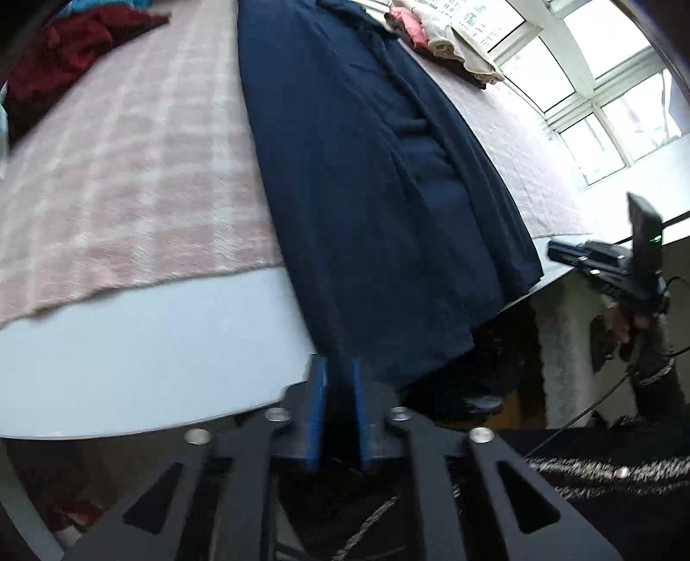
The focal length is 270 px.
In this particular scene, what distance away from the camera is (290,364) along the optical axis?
138 millimetres

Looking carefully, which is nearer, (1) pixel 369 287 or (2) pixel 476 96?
(1) pixel 369 287

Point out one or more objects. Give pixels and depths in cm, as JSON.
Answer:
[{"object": "long navy garment", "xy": [367, 173], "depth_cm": 18.6}, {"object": "white table", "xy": [151, 345], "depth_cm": 10.7}]

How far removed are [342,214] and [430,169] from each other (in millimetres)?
128

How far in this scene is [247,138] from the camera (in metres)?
0.161

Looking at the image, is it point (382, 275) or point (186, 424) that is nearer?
point (186, 424)

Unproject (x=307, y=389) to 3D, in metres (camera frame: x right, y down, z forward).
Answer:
(-0.013, 0.037, 0.093)

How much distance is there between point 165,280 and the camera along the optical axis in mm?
118

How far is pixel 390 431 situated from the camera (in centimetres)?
7.3

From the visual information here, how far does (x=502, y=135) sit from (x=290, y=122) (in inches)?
18.96

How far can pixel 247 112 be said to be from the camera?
0.166 m

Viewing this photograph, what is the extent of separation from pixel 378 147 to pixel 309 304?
14.1 centimetres

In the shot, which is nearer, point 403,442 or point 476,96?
point 403,442

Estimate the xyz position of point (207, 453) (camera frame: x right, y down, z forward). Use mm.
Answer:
(-37, 45, 56)

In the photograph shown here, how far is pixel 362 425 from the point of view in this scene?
0.248ft

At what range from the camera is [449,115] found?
10.33 inches

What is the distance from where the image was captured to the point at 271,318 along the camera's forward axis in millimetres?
139

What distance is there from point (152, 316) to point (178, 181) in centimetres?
8.5
